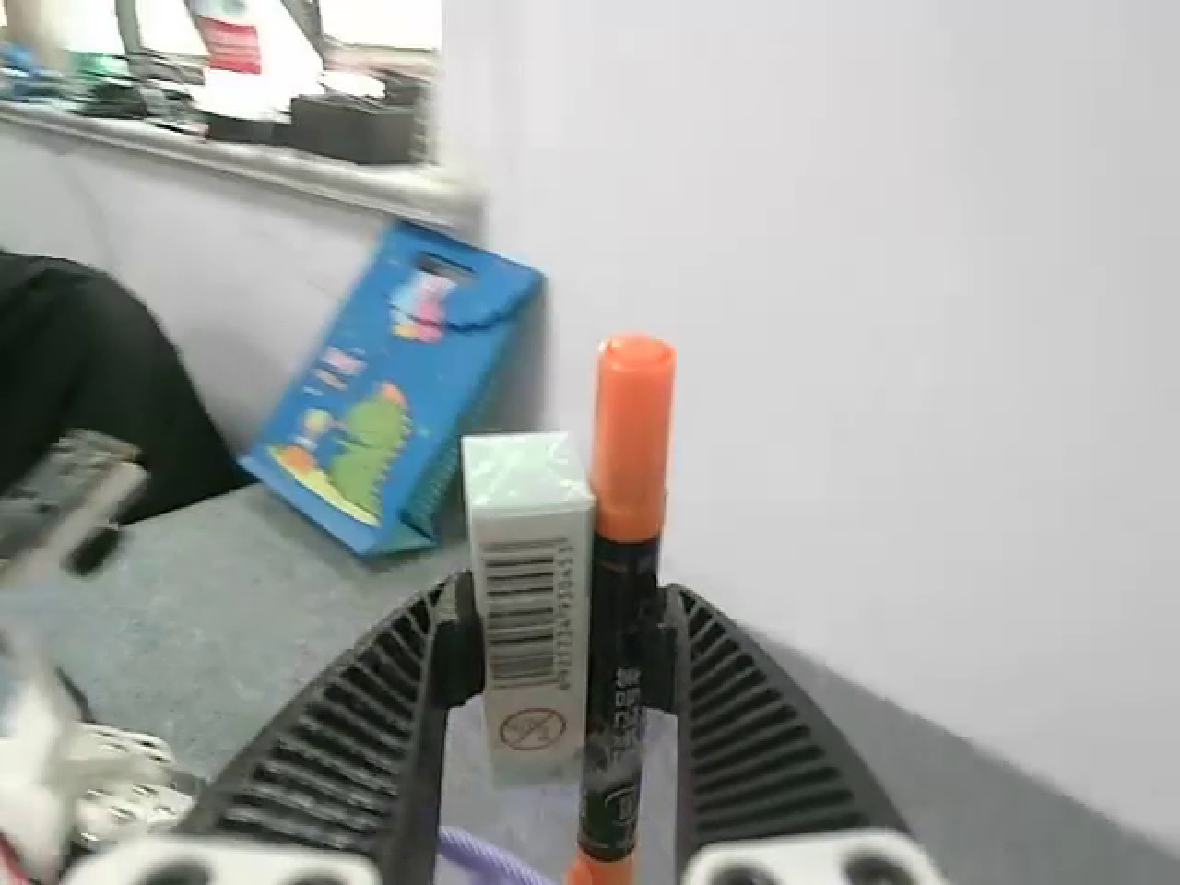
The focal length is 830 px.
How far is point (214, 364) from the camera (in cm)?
107.9
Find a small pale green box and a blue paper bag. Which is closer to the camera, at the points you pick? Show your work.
Small pale green box: pixel (526, 581), depth ≈ 11.6 cm
Blue paper bag: pixel (397, 415), depth ≈ 69.4 cm
Compare the depths: 11.6 < 69.4
Closer to the camera: small pale green box
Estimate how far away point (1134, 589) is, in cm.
46.6
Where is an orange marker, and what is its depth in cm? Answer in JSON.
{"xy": [625, 500], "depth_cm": 11.2}
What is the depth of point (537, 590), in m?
0.117
